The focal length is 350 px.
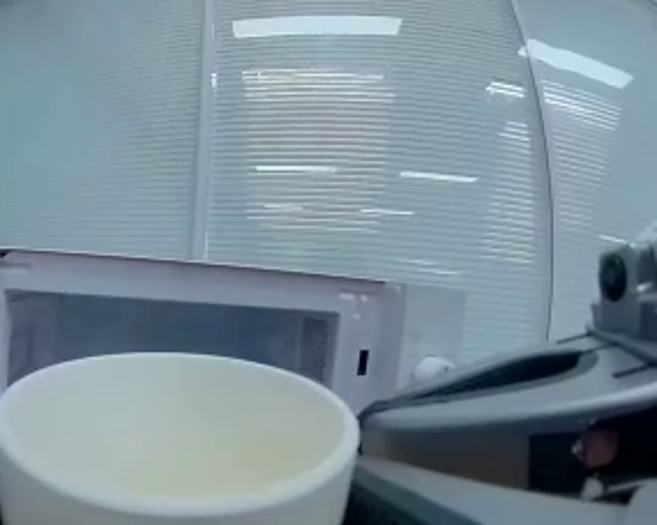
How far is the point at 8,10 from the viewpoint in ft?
3.32

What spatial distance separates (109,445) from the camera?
87 millimetres

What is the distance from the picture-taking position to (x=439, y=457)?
118 mm

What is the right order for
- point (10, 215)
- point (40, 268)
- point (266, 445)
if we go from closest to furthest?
point (266, 445) < point (40, 268) < point (10, 215)

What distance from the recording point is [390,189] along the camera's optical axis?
44.77 inches

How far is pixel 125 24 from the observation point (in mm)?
1074

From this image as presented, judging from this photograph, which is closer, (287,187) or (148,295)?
(148,295)

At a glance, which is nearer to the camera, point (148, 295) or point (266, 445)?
point (266, 445)

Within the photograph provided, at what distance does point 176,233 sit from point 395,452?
42.03 inches

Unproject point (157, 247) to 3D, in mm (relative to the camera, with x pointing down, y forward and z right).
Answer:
(-56, 1043, -543)

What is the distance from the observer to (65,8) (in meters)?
1.05

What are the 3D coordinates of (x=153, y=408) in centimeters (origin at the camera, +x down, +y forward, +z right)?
(5.0, 10.0, -5.5)

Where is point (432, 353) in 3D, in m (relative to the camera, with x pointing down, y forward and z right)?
(0.082, 0.342, 0.099)

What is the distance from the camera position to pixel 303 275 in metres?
0.30

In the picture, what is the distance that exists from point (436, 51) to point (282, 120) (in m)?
0.60

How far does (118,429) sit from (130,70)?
139.9cm

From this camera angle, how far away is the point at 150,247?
1041 millimetres

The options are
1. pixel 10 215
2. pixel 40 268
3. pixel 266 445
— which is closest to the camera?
pixel 266 445

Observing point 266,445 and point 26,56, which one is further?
point 26,56

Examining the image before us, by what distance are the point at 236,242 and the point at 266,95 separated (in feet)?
1.65

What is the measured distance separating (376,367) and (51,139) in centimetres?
140.1

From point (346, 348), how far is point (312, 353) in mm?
44

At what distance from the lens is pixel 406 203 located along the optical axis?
1139 millimetres
